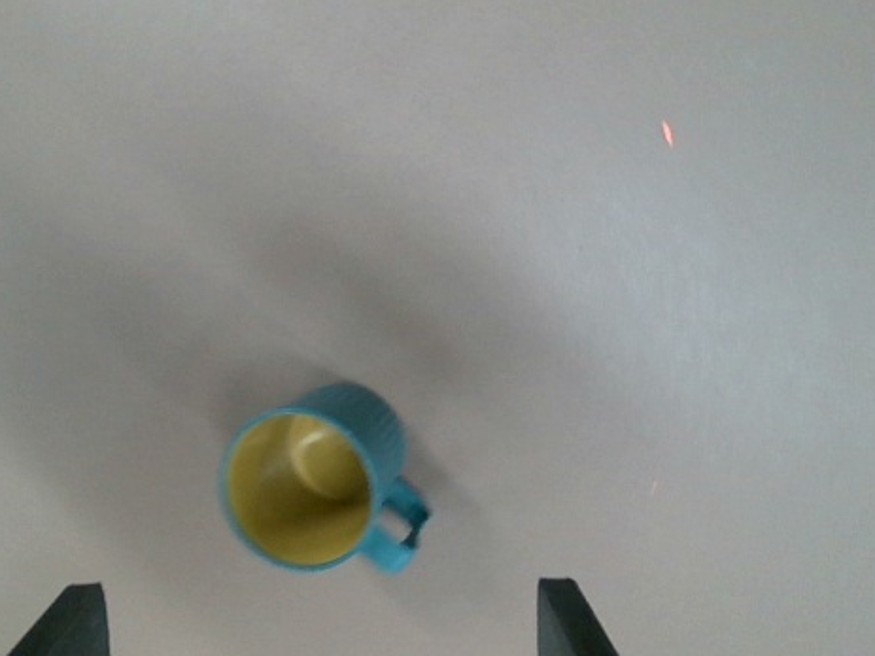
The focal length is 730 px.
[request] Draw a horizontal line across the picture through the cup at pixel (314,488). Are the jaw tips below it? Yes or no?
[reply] Yes
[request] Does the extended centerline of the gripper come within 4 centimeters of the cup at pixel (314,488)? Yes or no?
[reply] No
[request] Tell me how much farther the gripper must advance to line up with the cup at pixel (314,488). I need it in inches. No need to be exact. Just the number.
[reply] 10
